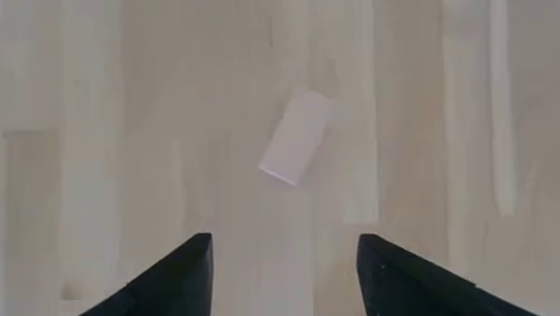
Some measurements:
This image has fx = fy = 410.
The bar located at <295, 137> appears at a camera distance of 11.7 in.
The estimated depth of the point at <454, 139> from the camera is 11.8 in.
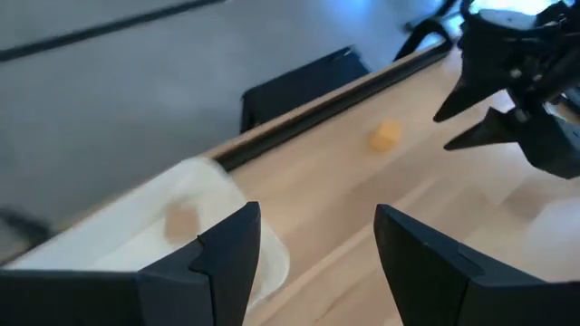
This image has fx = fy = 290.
The pale block located at <182, 220> appears at a camera distance of 11.8 in.
The estimated depth of the point at <176, 91> from the camera is 53.6 in.
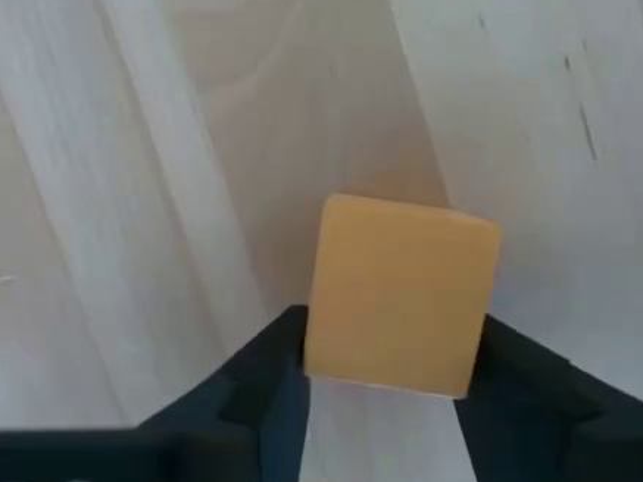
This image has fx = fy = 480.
The orange cube located at <400, 296> appears at a camera distance of 3.1 in.
The estimated depth of the point at <143, 93> from the camera is 3.5 in.
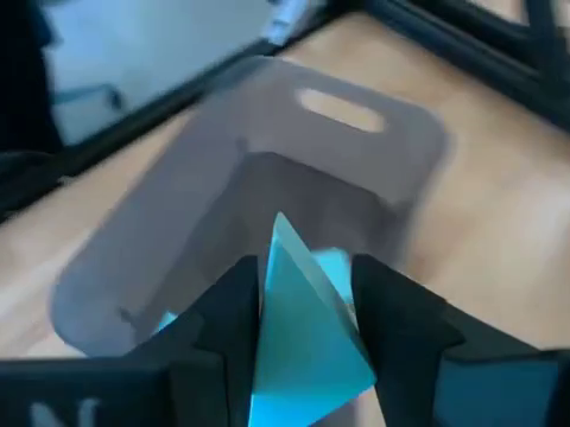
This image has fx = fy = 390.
The point at <93, 147> appears at a camera distance of 11.5 in.
The estimated depth of the teal wedge block located at <302, 314> from the camera is 3.4 in.
